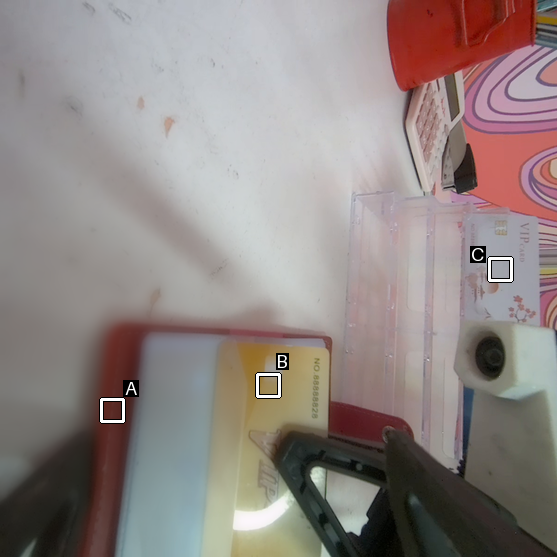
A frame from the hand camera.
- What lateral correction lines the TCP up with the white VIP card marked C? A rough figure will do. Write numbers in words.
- right: twenty-two centimetres
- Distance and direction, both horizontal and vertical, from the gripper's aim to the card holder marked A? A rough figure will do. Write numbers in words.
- left: four centimetres / up: one centimetre
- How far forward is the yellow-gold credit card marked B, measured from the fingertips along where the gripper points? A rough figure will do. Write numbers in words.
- four centimetres
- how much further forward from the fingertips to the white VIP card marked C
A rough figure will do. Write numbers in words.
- seventeen centimetres
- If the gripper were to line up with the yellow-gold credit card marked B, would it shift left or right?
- right
